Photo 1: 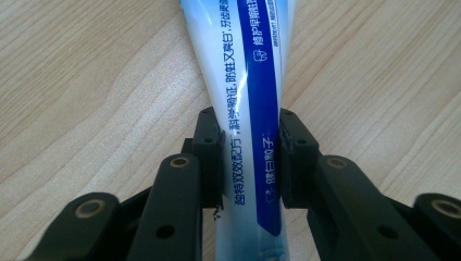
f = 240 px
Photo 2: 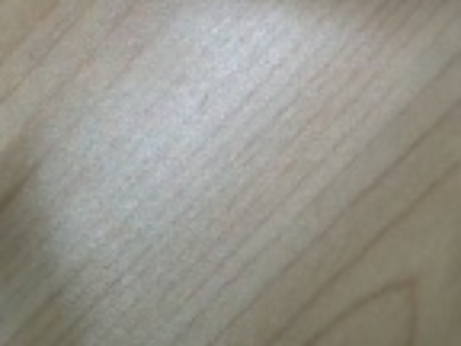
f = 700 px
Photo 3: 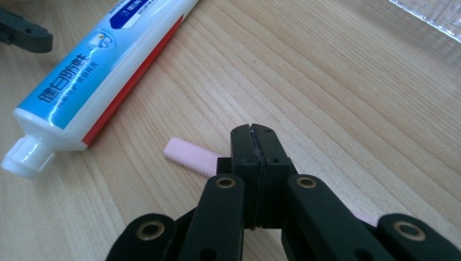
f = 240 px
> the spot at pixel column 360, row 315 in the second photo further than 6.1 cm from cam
yes
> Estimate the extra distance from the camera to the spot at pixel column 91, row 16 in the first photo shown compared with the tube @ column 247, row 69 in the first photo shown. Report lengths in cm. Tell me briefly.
Approximately 3.0 cm.
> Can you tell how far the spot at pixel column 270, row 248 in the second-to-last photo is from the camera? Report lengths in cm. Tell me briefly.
11.0 cm, roughly.
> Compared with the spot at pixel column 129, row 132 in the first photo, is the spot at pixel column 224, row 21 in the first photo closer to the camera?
yes
